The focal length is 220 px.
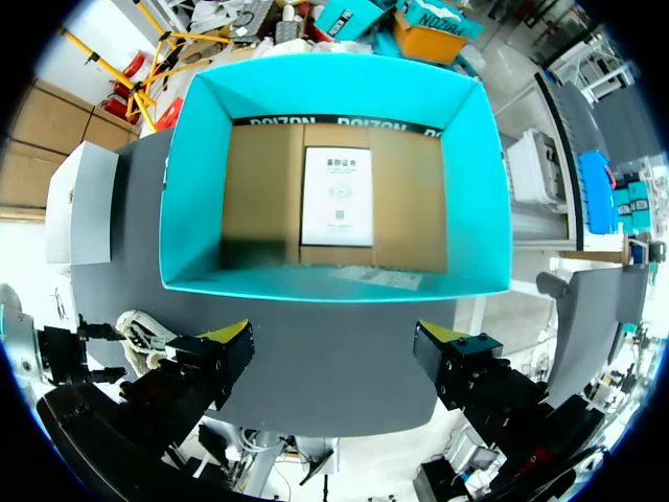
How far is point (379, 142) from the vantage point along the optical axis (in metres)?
0.343

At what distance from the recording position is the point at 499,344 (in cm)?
6.6

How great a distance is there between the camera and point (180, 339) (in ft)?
0.231

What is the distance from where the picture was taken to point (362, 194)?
0.345 metres

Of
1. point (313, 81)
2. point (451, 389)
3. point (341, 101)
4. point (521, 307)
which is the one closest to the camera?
point (451, 389)

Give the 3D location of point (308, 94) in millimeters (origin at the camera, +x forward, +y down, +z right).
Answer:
(267, -226, -40)

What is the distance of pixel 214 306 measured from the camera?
34.7cm

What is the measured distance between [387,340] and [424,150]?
0.342 meters

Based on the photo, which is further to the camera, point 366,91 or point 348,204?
point 348,204

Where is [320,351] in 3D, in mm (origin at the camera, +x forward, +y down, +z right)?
(352, 178, -27)

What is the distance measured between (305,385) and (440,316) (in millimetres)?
278

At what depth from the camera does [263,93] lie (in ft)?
0.847

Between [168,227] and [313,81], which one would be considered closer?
[168,227]

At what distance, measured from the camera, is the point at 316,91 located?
0.260 metres

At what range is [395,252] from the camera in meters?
0.347

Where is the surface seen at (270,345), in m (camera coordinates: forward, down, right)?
(0.350, 0.170, -0.115)

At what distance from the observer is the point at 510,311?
20.16 inches

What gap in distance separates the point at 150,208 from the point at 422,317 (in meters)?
0.587

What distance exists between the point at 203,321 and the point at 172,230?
0.715 ft

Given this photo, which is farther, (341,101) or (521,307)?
(521,307)

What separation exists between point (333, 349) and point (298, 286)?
0.619 feet

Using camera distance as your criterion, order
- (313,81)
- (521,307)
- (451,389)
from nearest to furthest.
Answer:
(451,389), (313,81), (521,307)

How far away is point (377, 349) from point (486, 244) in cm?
24.8
